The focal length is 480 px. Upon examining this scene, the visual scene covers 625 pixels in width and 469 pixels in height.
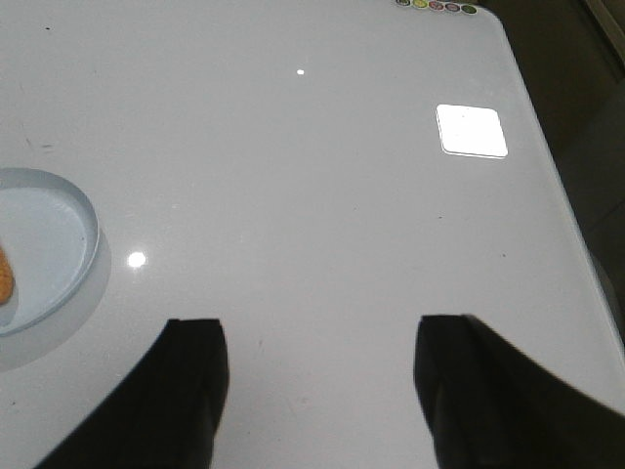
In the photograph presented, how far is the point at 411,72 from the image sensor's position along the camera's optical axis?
69.0cm

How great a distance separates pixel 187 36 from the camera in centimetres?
67.6

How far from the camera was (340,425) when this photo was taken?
1.331 ft

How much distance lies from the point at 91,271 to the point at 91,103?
0.232 metres

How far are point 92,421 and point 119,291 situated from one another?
399 mm

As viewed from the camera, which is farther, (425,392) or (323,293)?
(323,293)

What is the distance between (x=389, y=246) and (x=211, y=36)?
40.2cm

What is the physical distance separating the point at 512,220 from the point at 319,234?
226 mm

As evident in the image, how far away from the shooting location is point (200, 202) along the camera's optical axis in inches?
20.40

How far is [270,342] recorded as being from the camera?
0.439 metres

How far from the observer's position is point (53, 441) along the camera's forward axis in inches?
14.77

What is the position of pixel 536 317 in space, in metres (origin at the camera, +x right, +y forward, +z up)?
(0.228, 0.487, -0.094)

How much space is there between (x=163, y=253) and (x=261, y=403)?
174 mm

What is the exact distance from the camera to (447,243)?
1.724 feet

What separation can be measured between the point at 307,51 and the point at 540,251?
0.409 metres

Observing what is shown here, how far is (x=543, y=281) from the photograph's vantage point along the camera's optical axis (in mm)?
512

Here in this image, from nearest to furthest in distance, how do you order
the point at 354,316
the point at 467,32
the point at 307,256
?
1. the point at 354,316
2. the point at 307,256
3. the point at 467,32

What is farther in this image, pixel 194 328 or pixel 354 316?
pixel 354 316

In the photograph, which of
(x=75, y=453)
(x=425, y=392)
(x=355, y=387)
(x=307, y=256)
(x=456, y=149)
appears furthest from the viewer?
(x=456, y=149)

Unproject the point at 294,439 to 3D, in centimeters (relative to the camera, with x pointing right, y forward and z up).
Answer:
(-1.2, 39.6, -17.6)

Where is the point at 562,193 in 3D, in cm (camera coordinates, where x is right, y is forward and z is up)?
(30.8, 59.0, 3.6)

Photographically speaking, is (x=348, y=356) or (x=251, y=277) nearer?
(x=348, y=356)

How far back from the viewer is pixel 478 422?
0.082 metres
